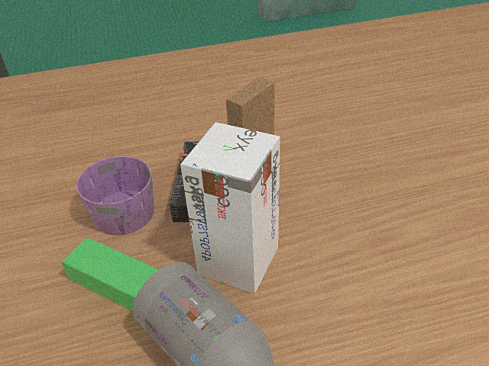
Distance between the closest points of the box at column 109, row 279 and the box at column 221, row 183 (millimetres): 24 mm
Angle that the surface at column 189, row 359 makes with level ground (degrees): 58 deg
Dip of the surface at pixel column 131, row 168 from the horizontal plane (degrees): 85 deg
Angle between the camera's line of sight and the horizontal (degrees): 41 deg
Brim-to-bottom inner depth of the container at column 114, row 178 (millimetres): 39 mm
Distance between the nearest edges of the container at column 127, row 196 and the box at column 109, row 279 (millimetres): 22 mm
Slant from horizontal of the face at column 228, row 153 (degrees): 0 deg
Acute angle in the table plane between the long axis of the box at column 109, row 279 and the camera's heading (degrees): 59 deg
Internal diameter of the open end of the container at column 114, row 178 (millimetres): 63 mm
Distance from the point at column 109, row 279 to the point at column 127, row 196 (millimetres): 116 mm
